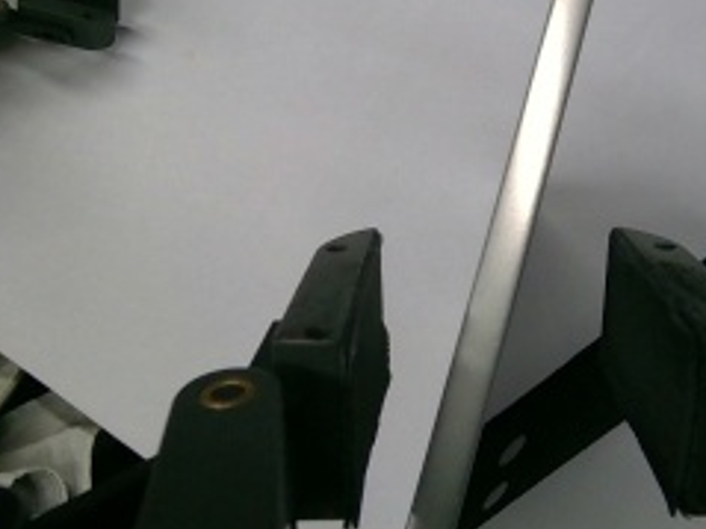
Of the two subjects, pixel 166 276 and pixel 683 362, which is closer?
pixel 683 362

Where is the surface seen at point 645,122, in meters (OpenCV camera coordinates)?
(0.114, -0.055, 0.235)

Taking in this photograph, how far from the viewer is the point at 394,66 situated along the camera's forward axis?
0.284m

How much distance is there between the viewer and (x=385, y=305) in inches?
10.20

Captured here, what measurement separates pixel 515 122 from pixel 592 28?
5.2cm

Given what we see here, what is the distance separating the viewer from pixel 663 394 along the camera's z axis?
7.5 cm

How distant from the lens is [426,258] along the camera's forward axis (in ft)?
0.844

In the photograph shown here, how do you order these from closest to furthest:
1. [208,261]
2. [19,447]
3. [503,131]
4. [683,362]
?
[683,362] < [503,131] < [208,261] < [19,447]

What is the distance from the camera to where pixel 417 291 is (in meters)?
0.256

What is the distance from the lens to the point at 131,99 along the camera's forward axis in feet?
1.101

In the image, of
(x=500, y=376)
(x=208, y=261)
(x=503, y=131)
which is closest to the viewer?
(x=500, y=376)

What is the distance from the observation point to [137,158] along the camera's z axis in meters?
0.325

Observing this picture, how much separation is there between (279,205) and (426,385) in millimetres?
104

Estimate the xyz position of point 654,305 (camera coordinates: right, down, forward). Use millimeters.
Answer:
(38, 5, 78)

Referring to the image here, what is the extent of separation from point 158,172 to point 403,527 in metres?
0.195

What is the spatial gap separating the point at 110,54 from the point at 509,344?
0.257m

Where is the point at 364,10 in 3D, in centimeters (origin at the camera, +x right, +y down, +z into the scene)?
(0.6, -11.9, 29.8)

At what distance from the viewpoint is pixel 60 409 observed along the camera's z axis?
15.88 inches

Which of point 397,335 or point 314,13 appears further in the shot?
point 314,13

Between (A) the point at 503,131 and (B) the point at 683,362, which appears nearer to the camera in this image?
(B) the point at 683,362

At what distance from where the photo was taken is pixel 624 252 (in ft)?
0.291

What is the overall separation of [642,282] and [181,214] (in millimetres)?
255

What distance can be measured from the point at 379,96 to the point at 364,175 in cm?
3.8
